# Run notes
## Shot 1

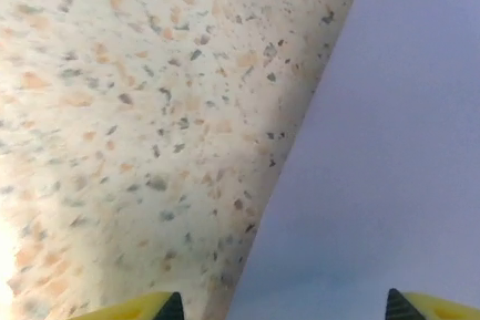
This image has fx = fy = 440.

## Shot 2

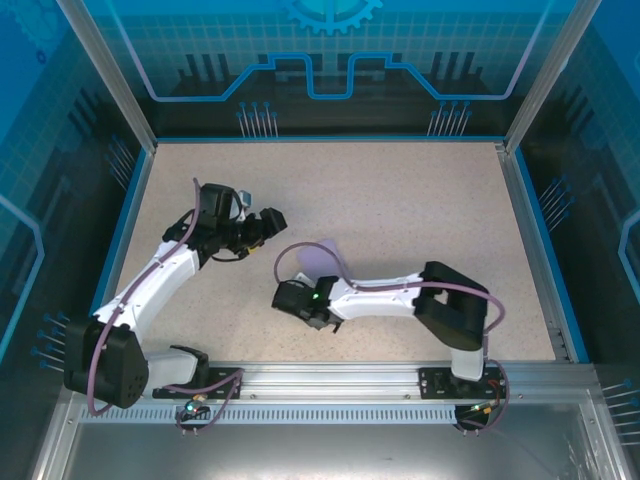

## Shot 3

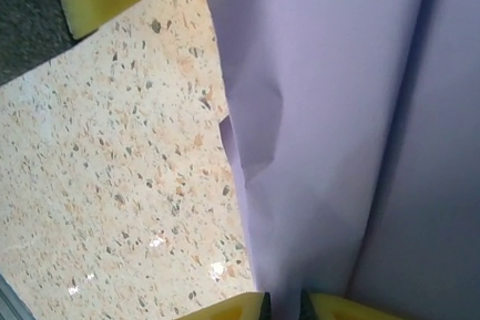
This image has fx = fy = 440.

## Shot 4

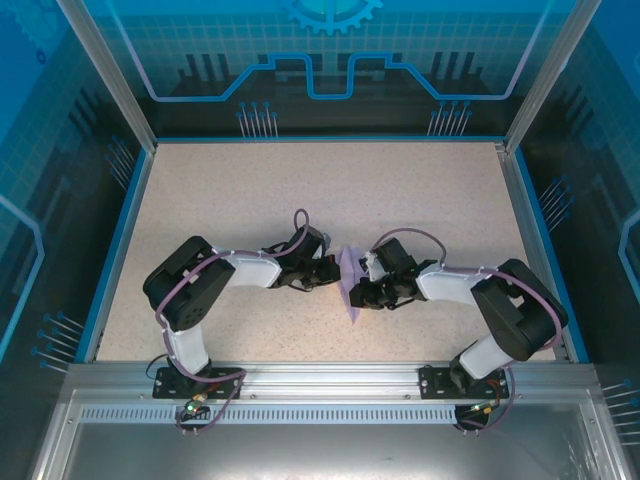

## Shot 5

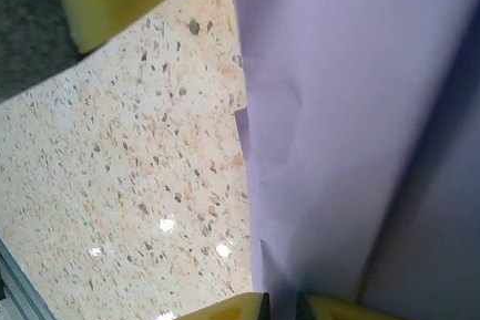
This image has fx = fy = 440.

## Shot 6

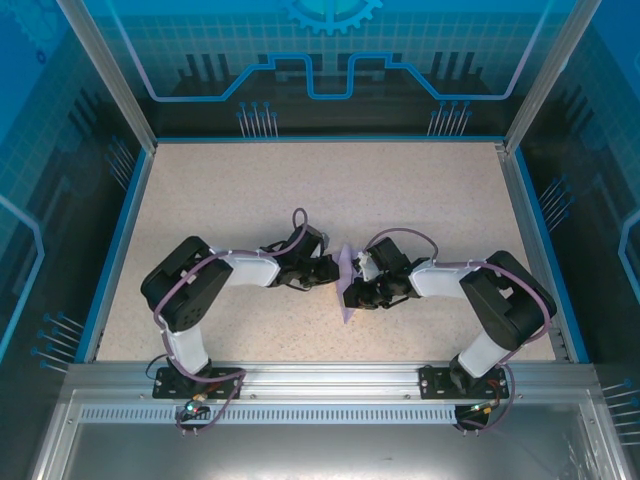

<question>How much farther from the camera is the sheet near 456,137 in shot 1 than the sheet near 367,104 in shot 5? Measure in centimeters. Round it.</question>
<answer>6</answer>
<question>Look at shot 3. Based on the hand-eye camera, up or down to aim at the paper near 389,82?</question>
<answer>up</answer>
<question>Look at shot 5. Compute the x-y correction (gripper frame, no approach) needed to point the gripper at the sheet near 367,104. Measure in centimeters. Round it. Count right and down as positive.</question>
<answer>(+1, -5)</answer>
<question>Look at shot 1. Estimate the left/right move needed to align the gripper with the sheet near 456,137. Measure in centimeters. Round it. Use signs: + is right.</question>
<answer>+5</answer>
